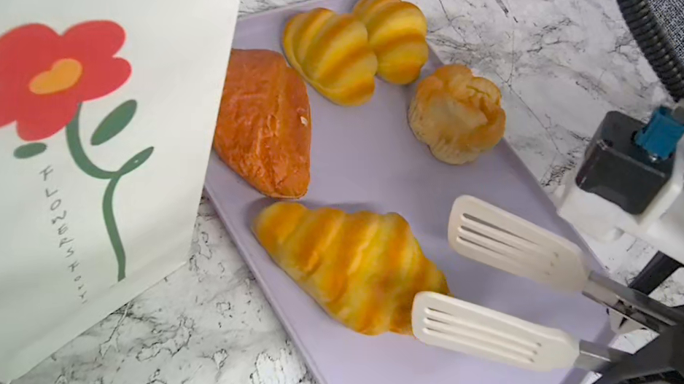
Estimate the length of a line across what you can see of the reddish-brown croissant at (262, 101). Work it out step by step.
Actual size ≈ 10.3 cm
Edge pixels: (261, 193), (264, 49)
Apparent size = sqrt((264 - 261)^2 + (193 - 49)^2) = 144 px
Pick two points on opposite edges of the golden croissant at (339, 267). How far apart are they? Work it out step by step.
Actual size ≈ 7.2 cm
Edge pixels: (311, 297), (393, 213)
Apparent size = sqrt((393 - 311)^2 + (297 - 213)^2) = 117 px
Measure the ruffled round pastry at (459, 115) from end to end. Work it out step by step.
Actual size ≈ 8.1 cm
Edge pixels: (423, 78), (491, 148)
Apparent size = sqrt((491 - 423)^2 + (148 - 78)^2) = 98 px
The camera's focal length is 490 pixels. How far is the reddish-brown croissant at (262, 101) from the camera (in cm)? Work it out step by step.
Depth = focal length * actual size / apparent size = 490 * 10.3 / 144 = 35.0 cm
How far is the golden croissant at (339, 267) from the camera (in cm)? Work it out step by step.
Depth = focal length * actual size / apparent size = 490 * 7.2 / 117 = 30.2 cm
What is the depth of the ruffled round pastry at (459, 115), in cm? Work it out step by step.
Depth = focal length * actual size / apparent size = 490 * 8.1 / 98 = 40.5 cm
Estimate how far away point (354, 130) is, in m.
0.417
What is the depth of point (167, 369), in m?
0.281
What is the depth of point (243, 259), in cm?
32.5
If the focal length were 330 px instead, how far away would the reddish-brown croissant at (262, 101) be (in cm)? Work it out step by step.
Depth = focal length * actual size / apparent size = 330 * 10.3 / 144 = 23.6 cm
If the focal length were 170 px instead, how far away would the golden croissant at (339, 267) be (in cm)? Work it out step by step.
Depth = focal length * actual size / apparent size = 170 * 7.2 / 117 = 10.5 cm
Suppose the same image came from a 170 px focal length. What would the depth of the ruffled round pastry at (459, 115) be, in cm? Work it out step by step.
Depth = focal length * actual size / apparent size = 170 * 8.1 / 98 = 14.1 cm
